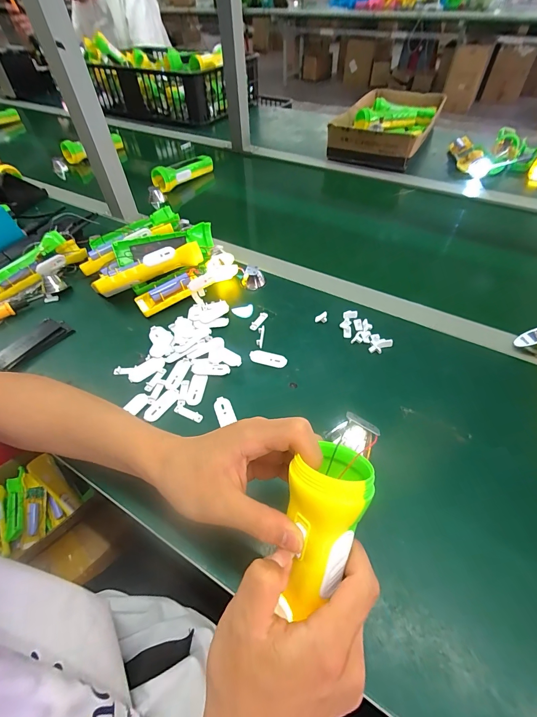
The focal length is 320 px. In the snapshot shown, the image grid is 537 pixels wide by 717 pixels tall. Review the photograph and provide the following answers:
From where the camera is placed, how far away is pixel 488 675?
0.244 meters

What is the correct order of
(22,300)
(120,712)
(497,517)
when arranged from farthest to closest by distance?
(22,300) > (497,517) > (120,712)

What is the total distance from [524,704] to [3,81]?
229.0cm

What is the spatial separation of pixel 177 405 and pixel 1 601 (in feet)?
0.708

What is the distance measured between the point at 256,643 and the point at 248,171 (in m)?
1.110

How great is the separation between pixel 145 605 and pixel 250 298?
0.429m

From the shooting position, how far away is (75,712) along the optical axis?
0.215m

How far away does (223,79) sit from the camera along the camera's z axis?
111.0 cm

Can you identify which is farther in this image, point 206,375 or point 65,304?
point 65,304

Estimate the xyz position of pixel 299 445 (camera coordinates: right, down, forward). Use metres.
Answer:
(0.019, 0.053, 0.198)

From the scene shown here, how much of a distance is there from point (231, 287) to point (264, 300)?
0.237 feet

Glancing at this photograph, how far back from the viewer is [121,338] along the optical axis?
0.474 meters

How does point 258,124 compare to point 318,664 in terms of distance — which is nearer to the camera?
point 318,664

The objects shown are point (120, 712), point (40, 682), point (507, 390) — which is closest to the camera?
point (40, 682)

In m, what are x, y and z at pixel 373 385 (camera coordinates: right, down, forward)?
(0.133, 0.034, 0.406)

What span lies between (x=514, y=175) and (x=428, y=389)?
75.4cm

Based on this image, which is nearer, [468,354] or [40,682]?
[40,682]

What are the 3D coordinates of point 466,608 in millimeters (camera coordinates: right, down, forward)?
(166, 209, 271)

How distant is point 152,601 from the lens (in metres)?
0.377

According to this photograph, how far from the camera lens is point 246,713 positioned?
16.4 centimetres

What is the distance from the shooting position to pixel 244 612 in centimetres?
17.7

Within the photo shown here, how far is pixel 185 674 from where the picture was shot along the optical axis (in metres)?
0.311

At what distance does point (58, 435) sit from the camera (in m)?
0.288
